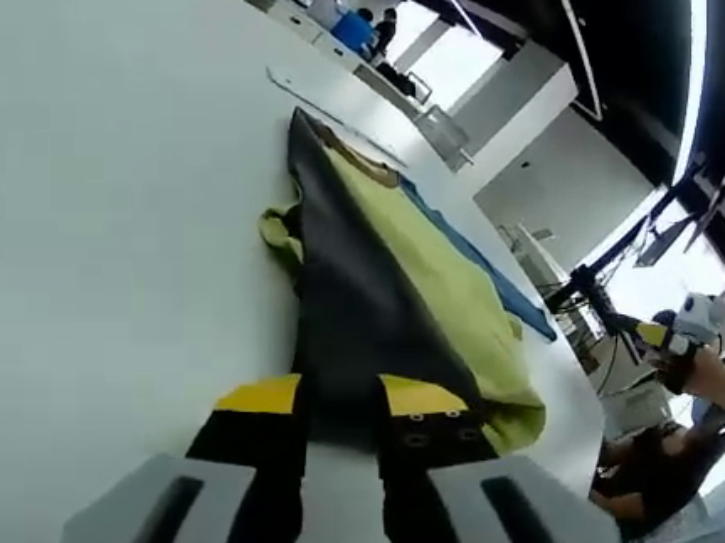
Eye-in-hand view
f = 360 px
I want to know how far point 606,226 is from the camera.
Somewhere near 4043 millimetres.
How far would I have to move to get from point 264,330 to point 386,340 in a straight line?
~58 millimetres
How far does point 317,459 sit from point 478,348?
Straight line: 142 millimetres.
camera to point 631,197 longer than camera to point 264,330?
Yes.
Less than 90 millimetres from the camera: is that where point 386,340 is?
No.
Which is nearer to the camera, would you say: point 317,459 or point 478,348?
Point 317,459, by the look of it.
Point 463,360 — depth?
212 millimetres from the camera.
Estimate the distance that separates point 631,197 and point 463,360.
Somewhere around 5282 millimetres.
